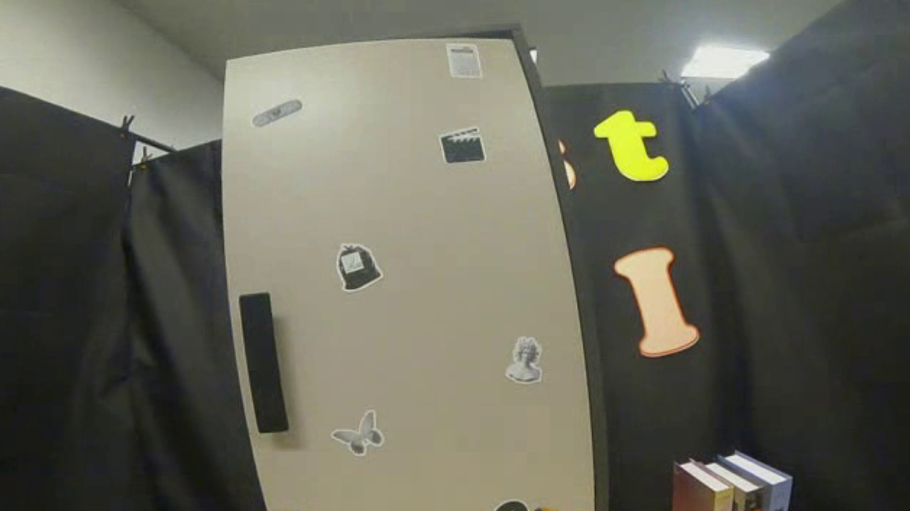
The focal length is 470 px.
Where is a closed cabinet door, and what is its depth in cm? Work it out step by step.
Pixel: (413, 330)
Edge pixels: (239, 354), (579, 309)
Size in the image = sqrt((579 - 239)^2 + (354 - 309)^2) = 343 px
Real size ≈ 26.8 cm
Depth = focal length * real size / size in the image = 470 * 26.8 / 343 = 36.7 cm
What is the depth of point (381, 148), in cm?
36.7
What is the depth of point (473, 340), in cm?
36.0
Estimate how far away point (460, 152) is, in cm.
37.0
